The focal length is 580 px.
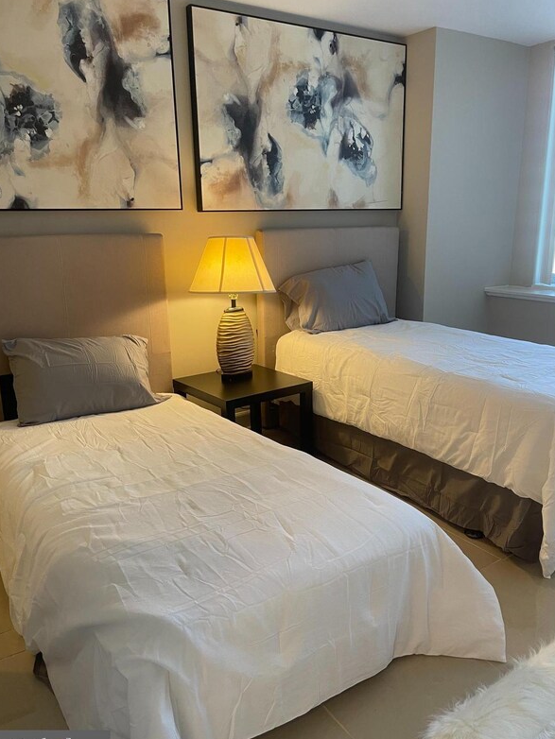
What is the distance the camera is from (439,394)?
8.42 ft

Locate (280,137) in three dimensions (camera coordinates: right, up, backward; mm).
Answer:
(16, 1336, -3343)

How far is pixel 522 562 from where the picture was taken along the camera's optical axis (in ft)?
7.55

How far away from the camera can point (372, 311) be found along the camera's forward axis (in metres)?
3.58

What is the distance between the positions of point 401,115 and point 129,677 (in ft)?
12.0

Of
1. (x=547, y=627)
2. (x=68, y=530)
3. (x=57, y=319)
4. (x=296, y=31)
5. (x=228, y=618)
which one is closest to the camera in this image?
(x=228, y=618)

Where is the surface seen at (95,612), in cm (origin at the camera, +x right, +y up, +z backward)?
(-43, -57, -136)

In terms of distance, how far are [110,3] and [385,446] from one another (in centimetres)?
247

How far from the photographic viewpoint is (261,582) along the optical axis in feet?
4.68

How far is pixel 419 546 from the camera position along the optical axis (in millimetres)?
1690

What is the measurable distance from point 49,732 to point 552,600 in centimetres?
167

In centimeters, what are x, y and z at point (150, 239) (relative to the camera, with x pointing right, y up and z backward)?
(-64, 65, -293)

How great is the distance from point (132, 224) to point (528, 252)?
2873 mm

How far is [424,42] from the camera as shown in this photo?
3.63 m

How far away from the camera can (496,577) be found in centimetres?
220

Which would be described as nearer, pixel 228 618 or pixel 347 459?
pixel 228 618

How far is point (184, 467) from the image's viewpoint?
2.02m

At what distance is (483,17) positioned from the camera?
340 cm

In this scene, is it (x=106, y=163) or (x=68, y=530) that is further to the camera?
(x=106, y=163)

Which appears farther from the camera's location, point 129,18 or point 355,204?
point 355,204

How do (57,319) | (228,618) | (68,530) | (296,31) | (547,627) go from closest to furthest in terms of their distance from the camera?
(228,618), (68,530), (547,627), (57,319), (296,31)

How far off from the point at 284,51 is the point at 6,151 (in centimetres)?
163

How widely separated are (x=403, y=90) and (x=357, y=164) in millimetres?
610
